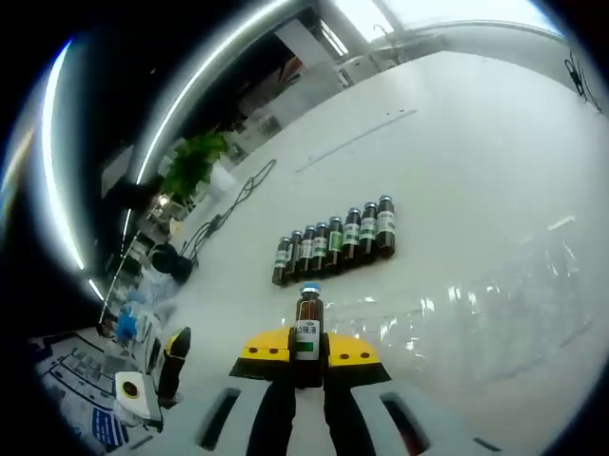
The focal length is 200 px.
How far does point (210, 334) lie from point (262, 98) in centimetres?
503.3

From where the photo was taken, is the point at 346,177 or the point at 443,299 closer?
the point at 443,299

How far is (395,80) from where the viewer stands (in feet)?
1.57

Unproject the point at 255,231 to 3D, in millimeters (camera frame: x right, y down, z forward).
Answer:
(-118, -4, 383)

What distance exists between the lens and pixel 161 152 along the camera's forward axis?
3.55 meters

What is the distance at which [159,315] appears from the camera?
447 mm

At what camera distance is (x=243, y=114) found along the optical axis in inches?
159.55

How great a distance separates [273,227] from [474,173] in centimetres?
31.2

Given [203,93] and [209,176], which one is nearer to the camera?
[209,176]

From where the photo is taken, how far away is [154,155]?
339.8 centimetres

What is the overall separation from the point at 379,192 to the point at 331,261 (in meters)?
0.11

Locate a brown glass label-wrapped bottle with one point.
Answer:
(307,323)

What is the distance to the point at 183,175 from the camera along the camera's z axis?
65.1cm

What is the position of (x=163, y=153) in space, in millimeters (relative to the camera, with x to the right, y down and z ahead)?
(-3787, -1995, 3638)

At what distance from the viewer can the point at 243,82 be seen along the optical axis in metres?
3.44

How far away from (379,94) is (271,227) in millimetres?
488

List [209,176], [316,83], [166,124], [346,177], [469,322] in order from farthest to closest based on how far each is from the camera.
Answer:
[166,124]
[316,83]
[209,176]
[346,177]
[469,322]

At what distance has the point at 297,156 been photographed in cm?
49.8
